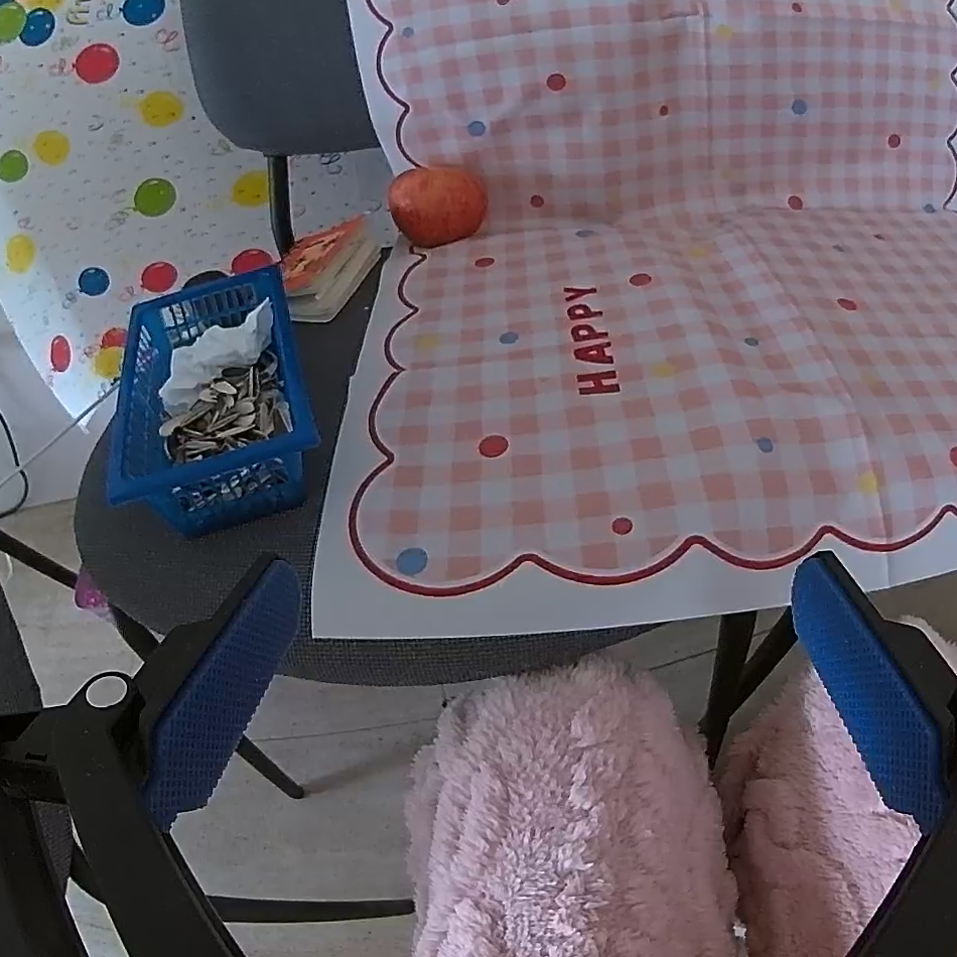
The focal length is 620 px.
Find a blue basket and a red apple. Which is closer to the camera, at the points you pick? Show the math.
Blue basket: at (254, 472), depth ~ 27.2 cm
Red apple: at (438, 203), depth ~ 47.5 cm
Compare the depths: 27.2 < 47.5
Answer: blue basket
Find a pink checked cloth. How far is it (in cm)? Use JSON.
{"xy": [729, 317], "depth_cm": 38.6}
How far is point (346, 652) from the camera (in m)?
0.254
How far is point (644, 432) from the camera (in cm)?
31.5
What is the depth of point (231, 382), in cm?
32.3
